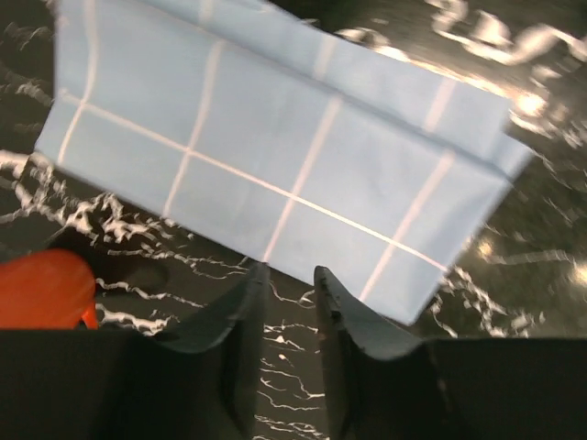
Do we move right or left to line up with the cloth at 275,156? left
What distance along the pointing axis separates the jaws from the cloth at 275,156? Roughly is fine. ~13 cm
